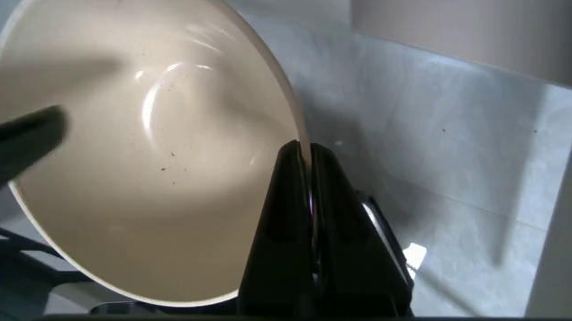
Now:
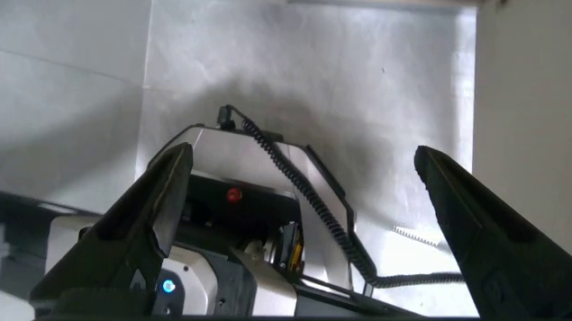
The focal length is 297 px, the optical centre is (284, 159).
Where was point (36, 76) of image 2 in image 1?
hidden
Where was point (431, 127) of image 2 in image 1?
[487, 202]
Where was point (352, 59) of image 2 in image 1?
[410, 112]
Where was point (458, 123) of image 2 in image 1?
[519, 204]
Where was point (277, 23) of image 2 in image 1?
[328, 54]
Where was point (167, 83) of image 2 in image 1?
hidden
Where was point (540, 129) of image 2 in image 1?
out of view
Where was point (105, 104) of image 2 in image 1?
hidden
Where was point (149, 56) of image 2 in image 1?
hidden
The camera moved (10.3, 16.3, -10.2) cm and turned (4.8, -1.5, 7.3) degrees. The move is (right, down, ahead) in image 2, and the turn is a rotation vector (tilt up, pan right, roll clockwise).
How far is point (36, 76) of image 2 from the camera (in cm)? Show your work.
In image 1: hidden, so can't triangulate
Estimated depth ≈ 60.9 cm
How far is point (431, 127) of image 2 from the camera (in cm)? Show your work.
In image 1: (487, 202)
Lens distortion: small
Without the rotation = (487, 202) rotated by (-4.8, 1.5, -7.3) degrees = (507, 201)
Parallax in x = 507 - 431 = 76 px
Pixels from centre = 507 - 284 = 223 px
Depth = (focal length × move right - pixels from centre × move ahead) / parallax = (297 × 10.3 - 223 × (-10.2)) / 76 = (3059.1 - (-2274.6)) / 76 = 5333.7 / 76 = 70.2 cm
